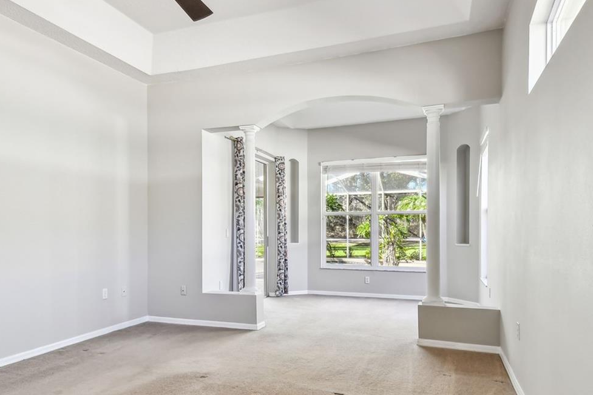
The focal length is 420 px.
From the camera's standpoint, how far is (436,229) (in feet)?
14.3

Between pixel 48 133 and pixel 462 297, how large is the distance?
6053mm

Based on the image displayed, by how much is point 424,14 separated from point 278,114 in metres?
1.74

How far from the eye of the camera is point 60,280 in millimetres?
3905

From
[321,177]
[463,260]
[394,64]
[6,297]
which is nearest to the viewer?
[6,297]

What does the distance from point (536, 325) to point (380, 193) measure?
211 inches

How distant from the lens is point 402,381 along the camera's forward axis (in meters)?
3.08

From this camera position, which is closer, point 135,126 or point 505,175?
point 505,175

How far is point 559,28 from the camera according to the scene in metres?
2.55

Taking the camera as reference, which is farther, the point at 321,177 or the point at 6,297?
the point at 321,177

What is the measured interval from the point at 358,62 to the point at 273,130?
3064 mm

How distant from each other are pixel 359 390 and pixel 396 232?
16.2ft

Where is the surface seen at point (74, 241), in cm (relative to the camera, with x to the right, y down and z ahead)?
(-229, 46, 410)

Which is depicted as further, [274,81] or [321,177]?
[321,177]

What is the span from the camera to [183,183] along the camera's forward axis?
508 cm

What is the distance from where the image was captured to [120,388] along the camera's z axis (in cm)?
282

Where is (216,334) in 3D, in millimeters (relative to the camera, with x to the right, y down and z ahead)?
(-907, 1546, 4477)

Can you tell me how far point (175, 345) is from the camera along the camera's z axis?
3.97 metres

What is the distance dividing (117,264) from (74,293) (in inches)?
26.2

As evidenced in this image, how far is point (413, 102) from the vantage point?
14.6 feet

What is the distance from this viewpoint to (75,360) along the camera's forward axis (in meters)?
3.45

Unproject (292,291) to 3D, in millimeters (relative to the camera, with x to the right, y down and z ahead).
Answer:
(-94, 1765, 7546)

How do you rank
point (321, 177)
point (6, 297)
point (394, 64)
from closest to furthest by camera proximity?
point (6, 297) < point (394, 64) < point (321, 177)
